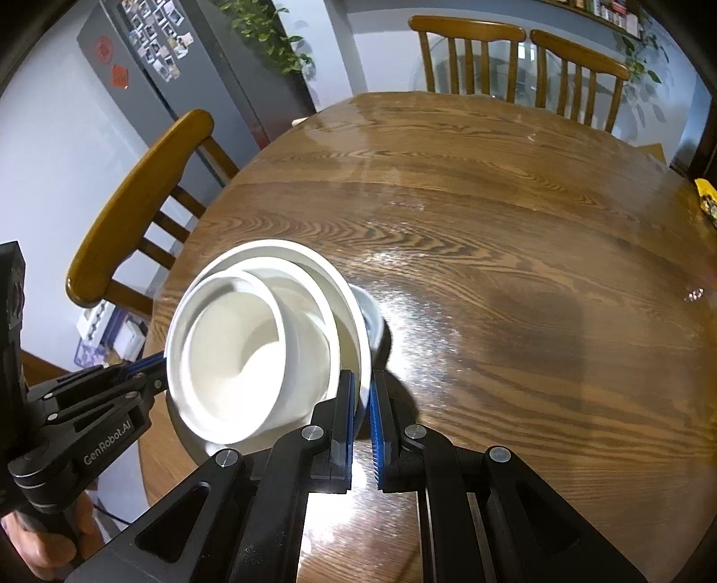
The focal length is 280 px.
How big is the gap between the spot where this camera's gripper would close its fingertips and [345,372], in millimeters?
23

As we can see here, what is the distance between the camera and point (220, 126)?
0.892 m

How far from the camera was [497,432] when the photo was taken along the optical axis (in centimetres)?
18.2

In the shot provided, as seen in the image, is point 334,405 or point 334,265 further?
point 334,265

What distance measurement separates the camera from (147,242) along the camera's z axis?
384 mm

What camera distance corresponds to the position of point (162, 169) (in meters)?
0.376

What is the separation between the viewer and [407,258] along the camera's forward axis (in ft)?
0.875

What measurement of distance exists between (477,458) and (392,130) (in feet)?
1.478

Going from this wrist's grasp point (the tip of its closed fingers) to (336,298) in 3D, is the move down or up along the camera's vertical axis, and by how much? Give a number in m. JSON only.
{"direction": "up", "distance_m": 0.040}

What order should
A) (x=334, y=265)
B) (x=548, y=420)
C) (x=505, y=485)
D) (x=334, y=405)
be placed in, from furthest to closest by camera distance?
(x=334, y=265) → (x=548, y=420) → (x=334, y=405) → (x=505, y=485)

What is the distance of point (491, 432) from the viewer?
0.603 ft

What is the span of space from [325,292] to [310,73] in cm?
138.5

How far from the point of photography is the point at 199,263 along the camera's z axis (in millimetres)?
341

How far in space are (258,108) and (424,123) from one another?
910 mm

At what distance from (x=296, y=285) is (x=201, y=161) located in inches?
56.85

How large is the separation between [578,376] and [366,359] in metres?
0.207

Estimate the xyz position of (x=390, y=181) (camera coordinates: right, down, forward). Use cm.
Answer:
(4.4, -15.8, 32.1)

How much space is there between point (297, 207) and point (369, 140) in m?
0.165

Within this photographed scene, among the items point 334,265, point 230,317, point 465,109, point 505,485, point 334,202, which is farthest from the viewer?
point 465,109

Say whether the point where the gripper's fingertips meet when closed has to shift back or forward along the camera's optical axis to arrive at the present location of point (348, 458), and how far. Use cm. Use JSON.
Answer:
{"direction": "back", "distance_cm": 5.6}

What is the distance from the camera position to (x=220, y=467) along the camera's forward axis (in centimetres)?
6.0

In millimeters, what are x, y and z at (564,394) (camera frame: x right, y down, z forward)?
(178, 75, 178)

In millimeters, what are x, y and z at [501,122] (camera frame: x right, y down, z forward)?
(246, -312, 343)

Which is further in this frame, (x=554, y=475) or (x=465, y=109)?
(x=465, y=109)

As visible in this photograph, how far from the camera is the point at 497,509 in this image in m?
0.048

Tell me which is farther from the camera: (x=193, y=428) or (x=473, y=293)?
(x=473, y=293)

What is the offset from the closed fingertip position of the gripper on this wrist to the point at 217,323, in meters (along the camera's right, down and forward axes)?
(-0.081, -0.027, 0.016)
